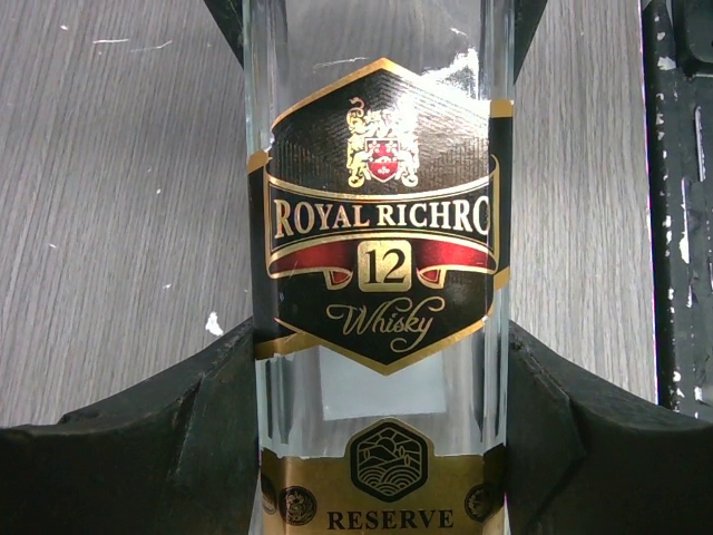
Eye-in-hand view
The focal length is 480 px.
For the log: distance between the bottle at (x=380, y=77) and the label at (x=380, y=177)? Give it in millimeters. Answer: Looks like 22 mm.
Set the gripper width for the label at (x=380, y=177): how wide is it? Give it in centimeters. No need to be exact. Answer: I'd say 6 cm.
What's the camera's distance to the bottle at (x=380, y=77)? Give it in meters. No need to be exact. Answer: The depth is 0.11 m.
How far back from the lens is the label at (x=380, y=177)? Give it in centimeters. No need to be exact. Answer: About 11 cm from the camera.
